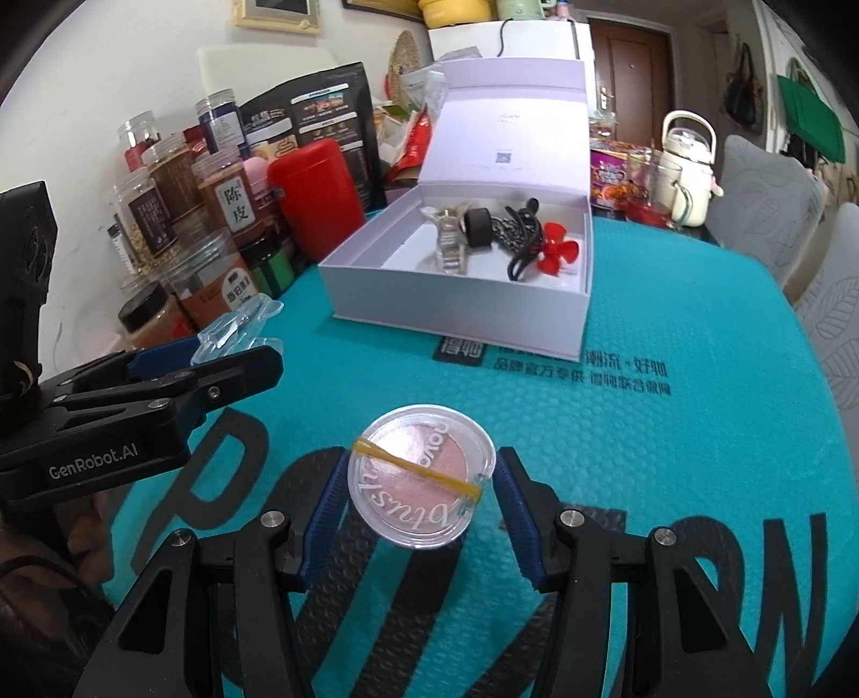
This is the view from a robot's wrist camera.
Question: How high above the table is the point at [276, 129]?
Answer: approx. 0.189 m

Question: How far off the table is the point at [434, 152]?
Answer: approx. 0.094 m

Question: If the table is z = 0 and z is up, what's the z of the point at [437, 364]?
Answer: approx. 0.000 m

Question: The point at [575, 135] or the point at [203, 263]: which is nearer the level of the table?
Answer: the point at [203, 263]

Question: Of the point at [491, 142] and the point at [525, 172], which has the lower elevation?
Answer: the point at [525, 172]

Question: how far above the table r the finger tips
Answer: approx. 0.058 m

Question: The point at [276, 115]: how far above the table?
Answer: approx. 0.211 m

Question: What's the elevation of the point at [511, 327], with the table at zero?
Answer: approx. 0.019 m

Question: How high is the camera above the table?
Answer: approx. 0.176 m

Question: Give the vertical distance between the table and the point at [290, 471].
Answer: approx. 0.000 m

